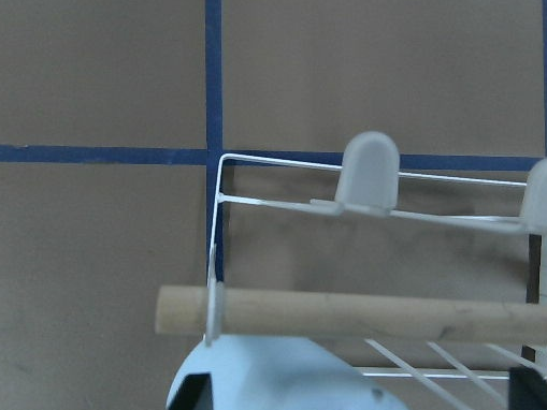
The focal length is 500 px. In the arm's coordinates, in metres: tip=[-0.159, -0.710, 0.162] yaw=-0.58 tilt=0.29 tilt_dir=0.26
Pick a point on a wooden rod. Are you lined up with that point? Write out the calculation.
Wooden rod: at (404, 316)
Where the gripper would land: (329, 356)
Gap right in the picture ≈ 0.011 m
Gap up in the picture ≈ 0.023 m
Picture right, in the arm's axes = (cos(yaw), sin(yaw)) = (cos(-0.58), sin(-0.58)) = (0.836, -0.548)
Picture up, in the arm's axes = (-sin(yaw), cos(yaw)) = (0.548, 0.836)
Move = gap right * picture right + gap up * picture up = 0.011 * (0.836, -0.548) + 0.023 * (0.548, 0.836) = (0.022, 0.013) m
New position = tip + move = (-0.159, -0.710) + (0.022, 0.013) = (-0.137, -0.697) m
Distance to move = sqrt(0.022^2 + 0.013^2) = 0.026 m
Lined up (within 0.02 m)? 0.026 >= 0.02, so no
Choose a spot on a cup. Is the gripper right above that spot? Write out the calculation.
Cup: at (297, 407)
Where the gripper would land: (329, 356)
Gap right in the picture ≈ -0.016 m
Gap up in the picture ≈ -0.013 m
Picture right, in the arm's axes = (cos(yaw), sin(yaw)) = (cos(-0.58), sin(-0.58)) = (0.836, -0.548)
Picture up, in the arm's axes = (-sin(yaw), cos(yaw)) = (0.548, 0.836)
Move = gap right * picture right + gap up * picture up = -0.016 * (0.836, -0.548) + (-0.013) * (0.548, 0.836) = (-0.020, -0.002) m
New position = tip + move = (-0.159, -0.710) + (-0.020, -0.002) = (-0.179, -0.712) m
Distance to move = sqrt((-0.020)^2 + (-0.002)^2) = 0.02010 m
Lined up (within 0.02 m)? 0.02010 >= 0.02, so no
